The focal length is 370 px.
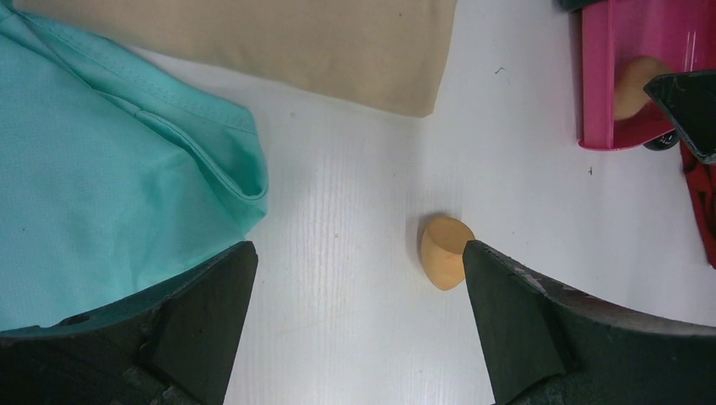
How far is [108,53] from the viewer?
0.183 m

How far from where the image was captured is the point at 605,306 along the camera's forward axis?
83mm

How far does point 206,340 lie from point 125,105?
0.492 ft

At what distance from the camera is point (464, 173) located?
0.289 meters

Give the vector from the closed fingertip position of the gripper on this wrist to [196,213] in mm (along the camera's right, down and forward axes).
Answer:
(-86, -13, 42)

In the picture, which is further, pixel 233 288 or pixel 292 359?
pixel 292 359

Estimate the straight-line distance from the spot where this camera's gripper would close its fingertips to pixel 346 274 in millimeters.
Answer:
120

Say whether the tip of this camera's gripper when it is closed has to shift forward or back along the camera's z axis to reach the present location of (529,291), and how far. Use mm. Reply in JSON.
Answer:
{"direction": "back", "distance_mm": 57}

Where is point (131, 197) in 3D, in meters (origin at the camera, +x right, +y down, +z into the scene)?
(-0.120, -0.003, 0.186)

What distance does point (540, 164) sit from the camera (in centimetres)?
31.8

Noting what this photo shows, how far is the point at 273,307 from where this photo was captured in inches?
9.74

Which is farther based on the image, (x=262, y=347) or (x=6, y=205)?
(x=262, y=347)

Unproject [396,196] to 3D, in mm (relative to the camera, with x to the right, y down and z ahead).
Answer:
(24, -6, 269)

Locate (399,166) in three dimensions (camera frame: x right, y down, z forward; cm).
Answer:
(2.6, -2.7, 26.6)

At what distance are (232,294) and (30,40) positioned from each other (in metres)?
0.157

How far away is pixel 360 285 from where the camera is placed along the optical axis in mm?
271

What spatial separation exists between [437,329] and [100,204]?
0.254m

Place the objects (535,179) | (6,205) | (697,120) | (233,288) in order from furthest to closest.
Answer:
(535,179) → (697,120) → (6,205) → (233,288)

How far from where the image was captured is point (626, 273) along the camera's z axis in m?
0.396

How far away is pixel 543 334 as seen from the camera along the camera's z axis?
3.37 inches

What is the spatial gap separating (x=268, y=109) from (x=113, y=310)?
16.6 centimetres

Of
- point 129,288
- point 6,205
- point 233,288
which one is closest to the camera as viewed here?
point 233,288

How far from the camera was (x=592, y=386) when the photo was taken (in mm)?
68

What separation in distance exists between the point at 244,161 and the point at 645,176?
1.312 ft

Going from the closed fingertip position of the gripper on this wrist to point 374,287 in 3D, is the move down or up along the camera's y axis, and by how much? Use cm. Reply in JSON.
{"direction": "down", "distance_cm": 4.4}

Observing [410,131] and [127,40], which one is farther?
[410,131]

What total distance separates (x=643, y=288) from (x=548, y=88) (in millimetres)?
276
